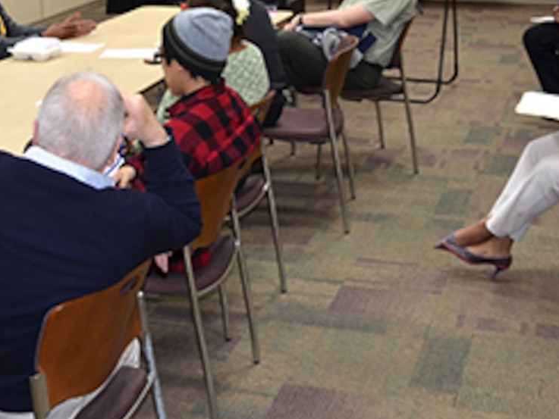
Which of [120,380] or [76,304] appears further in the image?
[120,380]

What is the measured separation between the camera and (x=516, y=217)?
4225 millimetres

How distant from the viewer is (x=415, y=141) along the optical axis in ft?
19.8

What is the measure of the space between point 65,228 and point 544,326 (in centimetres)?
223

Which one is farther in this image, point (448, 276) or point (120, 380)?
point (448, 276)

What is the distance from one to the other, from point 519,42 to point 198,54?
5.89m

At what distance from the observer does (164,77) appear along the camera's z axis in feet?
11.7

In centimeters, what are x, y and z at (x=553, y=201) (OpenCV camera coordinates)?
(97, -3, 417)

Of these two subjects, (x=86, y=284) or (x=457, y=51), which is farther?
(x=457, y=51)

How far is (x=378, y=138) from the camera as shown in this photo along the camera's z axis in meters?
6.21

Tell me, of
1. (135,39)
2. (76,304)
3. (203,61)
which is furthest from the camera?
(135,39)

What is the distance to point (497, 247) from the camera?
433 cm

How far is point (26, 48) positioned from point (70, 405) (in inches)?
105

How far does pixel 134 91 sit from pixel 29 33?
1621 mm

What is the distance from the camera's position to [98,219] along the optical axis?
2190 mm

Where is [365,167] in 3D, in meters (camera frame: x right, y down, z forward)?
(0.42, -0.21, 5.68)

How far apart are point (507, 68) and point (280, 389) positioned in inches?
193

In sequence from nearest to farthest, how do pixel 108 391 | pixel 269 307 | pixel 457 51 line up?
pixel 108 391
pixel 269 307
pixel 457 51

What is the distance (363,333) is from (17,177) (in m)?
1.90

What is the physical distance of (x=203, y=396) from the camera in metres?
3.38

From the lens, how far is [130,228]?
223cm

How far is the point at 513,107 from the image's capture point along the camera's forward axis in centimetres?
688

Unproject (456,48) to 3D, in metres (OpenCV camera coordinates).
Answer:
(1.11, -1.03, 7.32)
